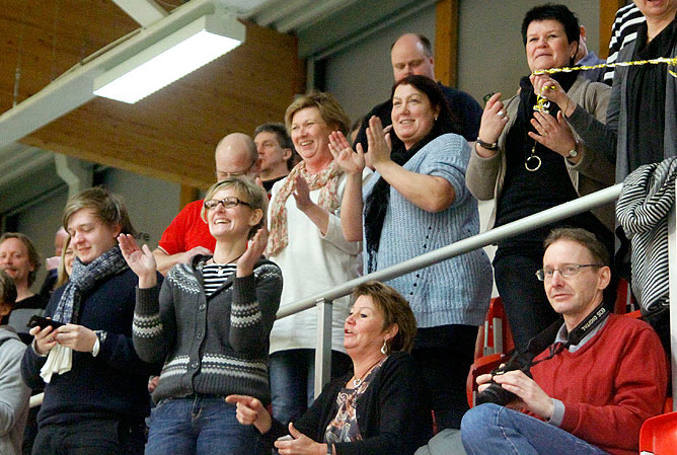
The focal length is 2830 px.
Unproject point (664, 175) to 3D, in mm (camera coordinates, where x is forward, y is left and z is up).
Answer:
(6399, -739, 117)

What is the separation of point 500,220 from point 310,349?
39.2 inches

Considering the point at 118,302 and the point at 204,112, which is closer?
the point at 118,302

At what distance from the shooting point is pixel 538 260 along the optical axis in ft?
24.1

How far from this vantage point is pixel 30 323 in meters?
8.38

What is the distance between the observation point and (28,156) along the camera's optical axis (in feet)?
85.6

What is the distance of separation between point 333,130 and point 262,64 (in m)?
11.7

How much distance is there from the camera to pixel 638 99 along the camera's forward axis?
7266 mm

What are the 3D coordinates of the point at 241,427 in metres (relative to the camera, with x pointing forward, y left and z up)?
(7.62, 0.26, -0.54)

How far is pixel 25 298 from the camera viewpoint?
1068cm

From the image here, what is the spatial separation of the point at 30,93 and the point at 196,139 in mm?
1868

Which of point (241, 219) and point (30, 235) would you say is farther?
point (30, 235)

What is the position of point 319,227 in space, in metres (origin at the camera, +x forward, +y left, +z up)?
(8.84, 0.06, 0.00)

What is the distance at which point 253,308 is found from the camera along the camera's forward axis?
25.2 feet

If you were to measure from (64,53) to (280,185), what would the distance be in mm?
10002

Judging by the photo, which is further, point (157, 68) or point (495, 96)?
point (157, 68)

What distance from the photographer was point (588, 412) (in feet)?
20.1

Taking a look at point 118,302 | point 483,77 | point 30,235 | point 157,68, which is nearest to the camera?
point 118,302

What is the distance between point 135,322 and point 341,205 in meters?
1.16

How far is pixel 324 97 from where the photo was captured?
9.35m

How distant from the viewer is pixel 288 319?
8737 millimetres

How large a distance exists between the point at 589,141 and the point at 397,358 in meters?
0.78

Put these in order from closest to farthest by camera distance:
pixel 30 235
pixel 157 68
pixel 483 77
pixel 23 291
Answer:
pixel 23 291, pixel 157 68, pixel 483 77, pixel 30 235
